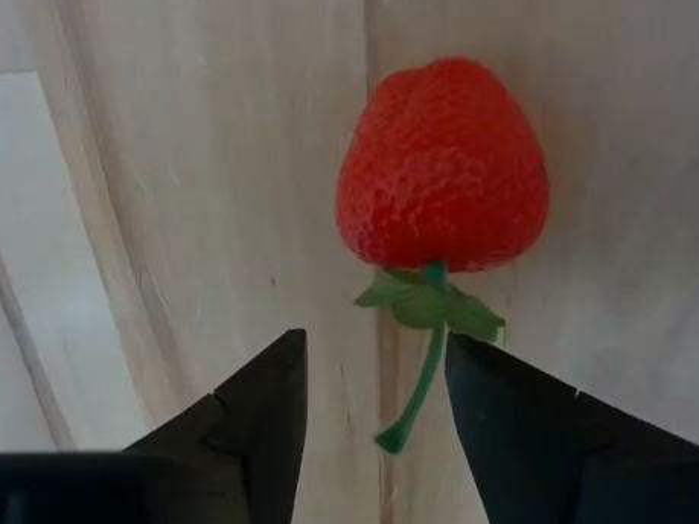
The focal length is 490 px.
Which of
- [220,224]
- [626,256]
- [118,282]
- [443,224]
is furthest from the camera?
[118,282]

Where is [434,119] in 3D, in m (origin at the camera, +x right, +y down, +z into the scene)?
(0.015, -0.025, 0.088)

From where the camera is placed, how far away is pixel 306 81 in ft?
0.380

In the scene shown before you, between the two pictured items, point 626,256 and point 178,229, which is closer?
point 626,256

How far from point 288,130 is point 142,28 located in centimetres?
4.4

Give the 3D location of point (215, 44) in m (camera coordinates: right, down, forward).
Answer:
(-0.032, -0.052, 0.118)

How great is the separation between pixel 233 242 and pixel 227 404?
0.253 feet

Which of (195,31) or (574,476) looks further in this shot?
(195,31)

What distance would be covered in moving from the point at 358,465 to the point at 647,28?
143mm

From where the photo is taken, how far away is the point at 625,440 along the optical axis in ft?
0.201

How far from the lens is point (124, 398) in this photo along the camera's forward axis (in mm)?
185

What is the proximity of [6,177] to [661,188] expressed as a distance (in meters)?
0.183

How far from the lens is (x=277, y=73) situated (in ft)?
0.384

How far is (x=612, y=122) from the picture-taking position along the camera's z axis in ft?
0.337

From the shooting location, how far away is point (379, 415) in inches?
6.04

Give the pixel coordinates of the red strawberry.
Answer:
(442,165)

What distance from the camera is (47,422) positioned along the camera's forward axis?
0.682 ft

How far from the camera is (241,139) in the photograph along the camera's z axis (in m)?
0.126
